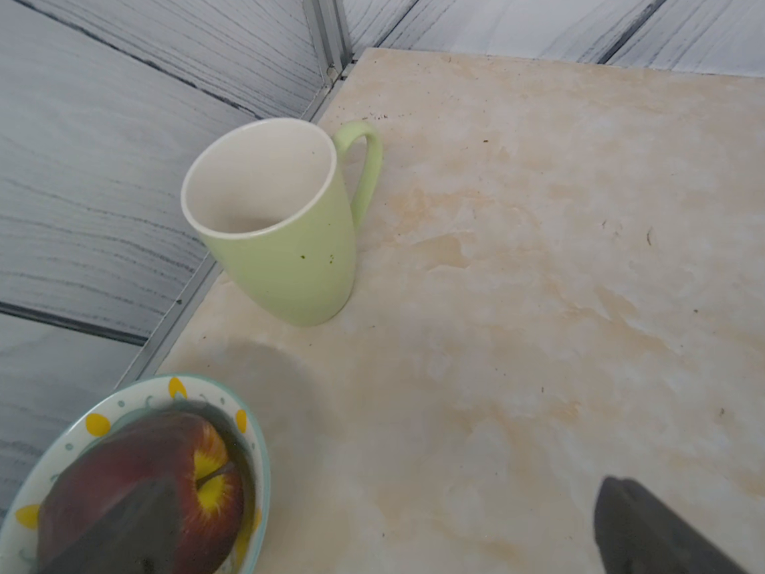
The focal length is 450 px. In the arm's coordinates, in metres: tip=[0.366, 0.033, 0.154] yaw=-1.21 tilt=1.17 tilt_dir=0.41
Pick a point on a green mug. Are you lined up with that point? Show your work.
Green mug: at (274, 170)
Where the gripper would land if lowered vertically: (404, 557)
Gap right in the image ≈ -0.059 m
Gap up in the image ≈ 0.164 m
Image right, in the arm's axes = (cos(yaw), sin(yaw)) = (cos(-1.21), sin(-1.21)) = (0.353, -0.936)
Image up, in the arm's axes = (-sin(yaw), cos(yaw)) = (0.936, 0.353)
Move = gap right × image right + gap up × image up = -0.059 × (0.353, -0.936) + 0.164 × (0.936, 0.353) = (0.133, 0.113) m
New position = tip + move = (0.366, 0.033) + (0.133, 0.113) = (0.499, 0.146) m
Length of the move = √(0.133² + 0.113²) = 0.175 m
Lined up (within 0.02 m)? 0.175 ≥ 0.02, so no
